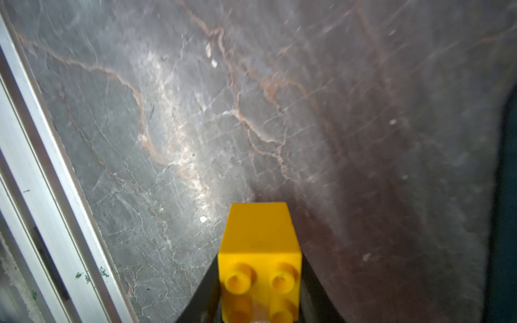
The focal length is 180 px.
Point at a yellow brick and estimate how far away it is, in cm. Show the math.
Pixel: (259, 257)
Edges: (218, 262), (301, 262)
Size in pixels = 301 − 218 = 83 px
Physical size ≈ 3.1 cm
Distance from the camera = focal length × physical size ÷ size in pixels = 180 × 3.1 ÷ 83 = 6.7 cm
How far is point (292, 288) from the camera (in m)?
0.07
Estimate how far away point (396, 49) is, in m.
0.12
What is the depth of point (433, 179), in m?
0.13
